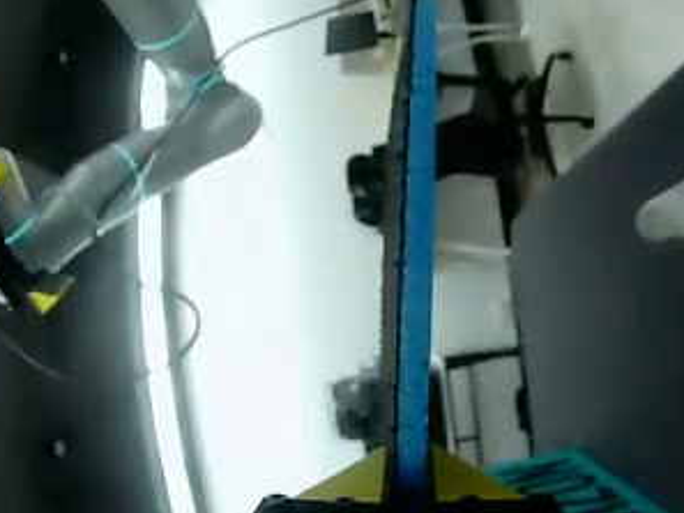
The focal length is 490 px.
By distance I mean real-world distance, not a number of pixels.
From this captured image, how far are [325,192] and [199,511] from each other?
2571 mm

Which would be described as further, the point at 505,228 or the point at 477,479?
the point at 505,228

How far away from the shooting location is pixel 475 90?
2131 millimetres

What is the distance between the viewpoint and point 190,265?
343.7 centimetres

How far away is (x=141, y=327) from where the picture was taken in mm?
2831

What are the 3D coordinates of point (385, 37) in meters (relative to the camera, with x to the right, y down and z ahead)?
(0.260, -1.482, 3.057)

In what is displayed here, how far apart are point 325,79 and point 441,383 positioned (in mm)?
2321

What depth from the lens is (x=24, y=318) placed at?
2.719m

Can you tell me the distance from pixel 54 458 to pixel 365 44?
3490 millimetres

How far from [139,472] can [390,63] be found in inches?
134.04

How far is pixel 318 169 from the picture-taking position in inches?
134.07

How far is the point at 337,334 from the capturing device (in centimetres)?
324.1

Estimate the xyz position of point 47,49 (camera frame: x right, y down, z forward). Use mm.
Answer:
(-2344, -1583, 3030)

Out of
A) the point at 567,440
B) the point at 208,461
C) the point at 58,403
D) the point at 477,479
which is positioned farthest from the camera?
the point at 208,461

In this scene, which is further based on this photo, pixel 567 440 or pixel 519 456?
pixel 519 456

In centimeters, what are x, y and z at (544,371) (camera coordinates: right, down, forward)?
(33.7, 19.5, 75.1)

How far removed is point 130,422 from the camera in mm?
2967

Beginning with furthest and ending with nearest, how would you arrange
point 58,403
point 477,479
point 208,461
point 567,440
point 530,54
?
point 208,461 → point 58,403 → point 530,54 → point 567,440 → point 477,479

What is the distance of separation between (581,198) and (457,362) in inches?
103.49

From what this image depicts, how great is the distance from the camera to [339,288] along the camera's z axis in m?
3.279

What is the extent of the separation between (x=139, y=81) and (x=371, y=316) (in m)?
2.356

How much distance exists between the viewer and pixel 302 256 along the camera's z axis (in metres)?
3.340
